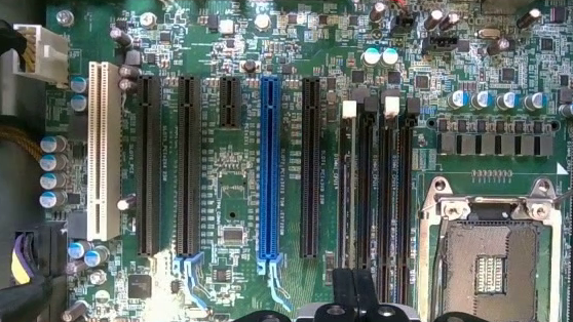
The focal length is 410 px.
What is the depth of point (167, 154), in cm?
20.7
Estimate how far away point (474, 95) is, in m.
0.21
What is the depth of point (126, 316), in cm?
20.7
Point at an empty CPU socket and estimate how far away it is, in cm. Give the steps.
Position in the image: (493, 258)
Endpoints: (430, 253), (556, 256)
Size in the image = √((556 − 430)² + (256 − 253)²) = 126 px
Actual size ≈ 6.8 cm
Depth = focal length × actual size / size in the image = 410 × 6.8 / 126 = 22.1 cm
